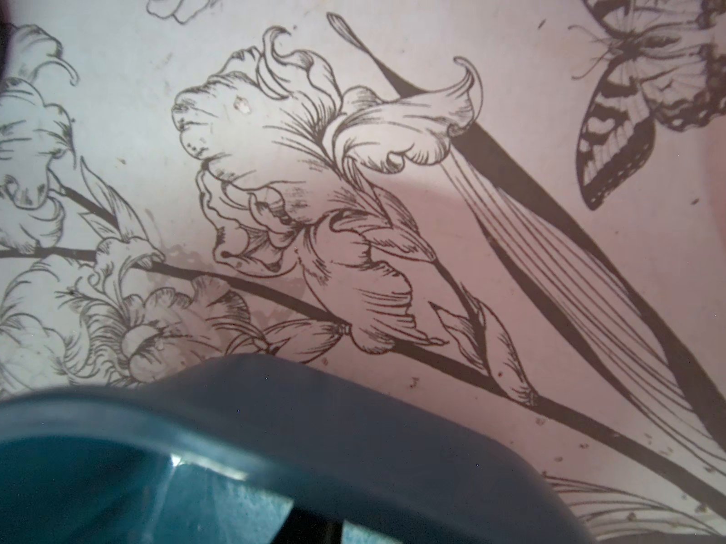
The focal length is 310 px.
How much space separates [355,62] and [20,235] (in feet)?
0.462

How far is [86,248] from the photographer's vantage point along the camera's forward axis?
119mm

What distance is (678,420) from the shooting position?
99mm

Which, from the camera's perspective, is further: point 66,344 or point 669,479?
point 66,344

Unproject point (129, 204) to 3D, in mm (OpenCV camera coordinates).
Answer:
(-87, -24, 117)

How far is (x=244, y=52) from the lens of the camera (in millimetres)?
111

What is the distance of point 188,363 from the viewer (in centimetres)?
11.6

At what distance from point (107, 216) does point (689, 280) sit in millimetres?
206

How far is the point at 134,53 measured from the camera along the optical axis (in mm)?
115

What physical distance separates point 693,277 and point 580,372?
1.85 inches

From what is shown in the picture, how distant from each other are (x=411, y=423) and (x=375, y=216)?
0.065 m

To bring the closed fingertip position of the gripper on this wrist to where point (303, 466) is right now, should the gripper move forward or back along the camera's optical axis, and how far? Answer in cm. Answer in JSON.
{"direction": "back", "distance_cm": 3.0}

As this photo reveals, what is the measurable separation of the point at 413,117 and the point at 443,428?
0.325 ft

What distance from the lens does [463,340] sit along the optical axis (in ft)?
0.346

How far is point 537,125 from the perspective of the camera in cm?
10.1

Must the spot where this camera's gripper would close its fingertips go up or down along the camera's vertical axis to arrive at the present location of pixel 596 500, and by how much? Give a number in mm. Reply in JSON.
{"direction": "down", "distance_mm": 23}

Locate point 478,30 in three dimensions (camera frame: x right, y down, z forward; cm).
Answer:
(4.0, -7.8, 10.3)

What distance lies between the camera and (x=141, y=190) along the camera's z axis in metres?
0.116

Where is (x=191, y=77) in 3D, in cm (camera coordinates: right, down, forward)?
(-6.2, -6.6, 11.3)

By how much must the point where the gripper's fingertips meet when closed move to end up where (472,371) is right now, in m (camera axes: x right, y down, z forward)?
(0.034, -0.017, 0.009)

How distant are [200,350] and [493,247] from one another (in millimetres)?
111

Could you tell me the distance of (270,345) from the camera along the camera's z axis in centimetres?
11.3

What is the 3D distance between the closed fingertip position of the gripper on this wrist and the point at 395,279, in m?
0.049

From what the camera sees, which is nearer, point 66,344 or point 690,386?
point 690,386
